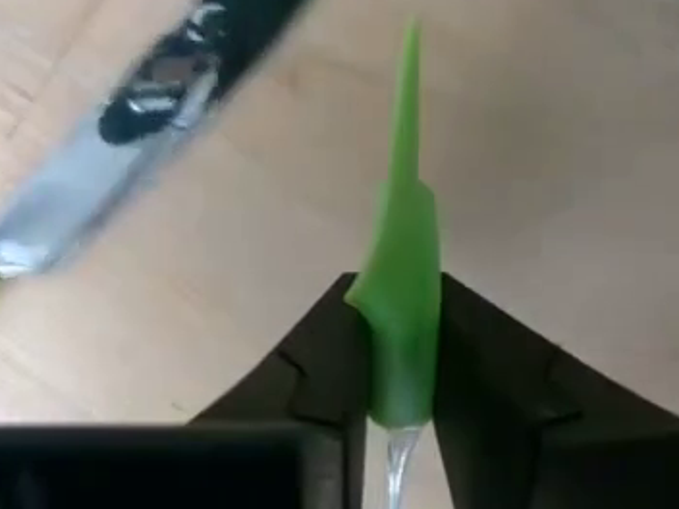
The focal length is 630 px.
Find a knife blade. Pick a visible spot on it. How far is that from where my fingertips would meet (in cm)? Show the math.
Where the fingertips would meet: pixel (391, 297), depth ≈ 10.9 cm
Knife blade: pixel (199, 62), depth ≈ 11.9 cm
Forward = object depth − fingertip depth = 11.9 − 10.9 = 1.0 cm
Right of the fingertips ≈ -3.6 cm
Down from the fingertips ≈ -4.3 cm
Distance = √(forward² + right² + down²) = √(1.0² + (-3.6)² + (-4.3)²) = 5.7 cm
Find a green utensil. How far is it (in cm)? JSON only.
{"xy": [396, 290], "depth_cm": 8.7}
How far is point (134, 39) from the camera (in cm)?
12.0
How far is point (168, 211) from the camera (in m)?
0.13
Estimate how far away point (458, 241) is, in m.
0.13
